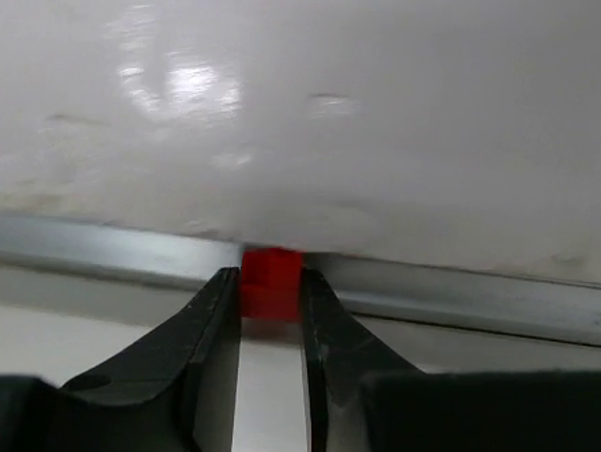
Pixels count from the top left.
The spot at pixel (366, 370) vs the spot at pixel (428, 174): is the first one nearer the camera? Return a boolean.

true

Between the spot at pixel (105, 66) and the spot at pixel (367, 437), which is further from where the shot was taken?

spot at pixel (105, 66)

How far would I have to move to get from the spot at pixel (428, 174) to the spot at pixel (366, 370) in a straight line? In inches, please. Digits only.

1.9

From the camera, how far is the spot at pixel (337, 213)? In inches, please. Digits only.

4.7

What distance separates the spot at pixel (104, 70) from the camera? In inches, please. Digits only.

4.2

